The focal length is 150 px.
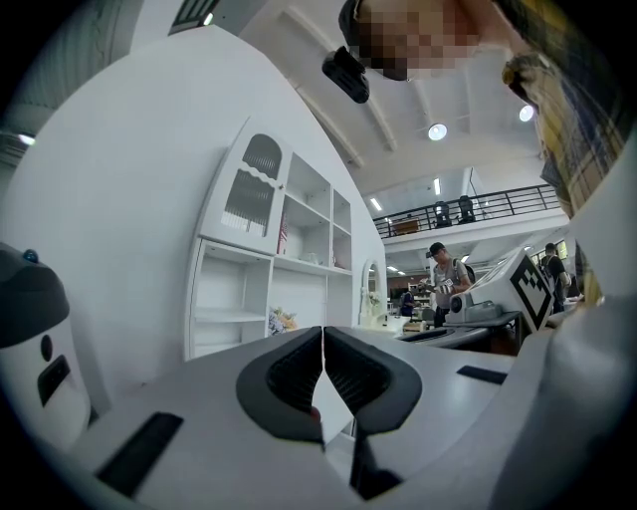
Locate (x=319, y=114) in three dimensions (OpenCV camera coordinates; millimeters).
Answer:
(2, -4217, 3553)

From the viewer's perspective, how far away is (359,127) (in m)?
4.033

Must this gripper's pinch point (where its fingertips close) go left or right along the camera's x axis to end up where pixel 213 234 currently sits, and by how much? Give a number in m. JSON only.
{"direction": "left", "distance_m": 0.344}

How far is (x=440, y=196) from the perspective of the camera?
183.53 inches

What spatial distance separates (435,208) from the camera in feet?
13.181

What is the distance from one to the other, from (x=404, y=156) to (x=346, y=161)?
2.187 metres

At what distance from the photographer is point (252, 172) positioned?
0.544 meters

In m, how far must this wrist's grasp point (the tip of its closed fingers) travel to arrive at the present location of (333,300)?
1.088

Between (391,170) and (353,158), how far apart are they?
148.4 centimetres

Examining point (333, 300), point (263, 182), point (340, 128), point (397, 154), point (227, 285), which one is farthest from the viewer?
point (397, 154)

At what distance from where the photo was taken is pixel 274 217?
610 mm

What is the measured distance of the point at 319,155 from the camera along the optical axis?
4.769ft

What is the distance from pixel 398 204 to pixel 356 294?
530.0 centimetres

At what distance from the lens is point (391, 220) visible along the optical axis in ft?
15.956

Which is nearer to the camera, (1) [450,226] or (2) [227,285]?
(2) [227,285]

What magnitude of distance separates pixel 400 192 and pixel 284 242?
238.14 inches

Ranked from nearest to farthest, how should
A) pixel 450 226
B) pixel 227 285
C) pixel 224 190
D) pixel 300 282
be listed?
pixel 224 190 → pixel 227 285 → pixel 300 282 → pixel 450 226

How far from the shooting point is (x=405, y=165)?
14.829 ft

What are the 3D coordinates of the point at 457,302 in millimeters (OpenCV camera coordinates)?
(147, 52, 125)

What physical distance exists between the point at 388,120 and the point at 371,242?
4.565m

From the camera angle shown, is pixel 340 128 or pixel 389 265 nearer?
pixel 340 128

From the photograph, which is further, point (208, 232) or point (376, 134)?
point (376, 134)

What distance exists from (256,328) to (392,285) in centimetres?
709.4

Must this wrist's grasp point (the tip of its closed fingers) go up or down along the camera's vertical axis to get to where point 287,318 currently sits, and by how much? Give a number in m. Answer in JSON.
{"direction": "down", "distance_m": 0.263}

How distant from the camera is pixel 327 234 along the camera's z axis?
951 millimetres

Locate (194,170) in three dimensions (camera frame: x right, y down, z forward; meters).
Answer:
(-0.607, -0.406, 0.549)

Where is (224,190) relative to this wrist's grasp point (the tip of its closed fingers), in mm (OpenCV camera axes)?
(-342, -276, 343)
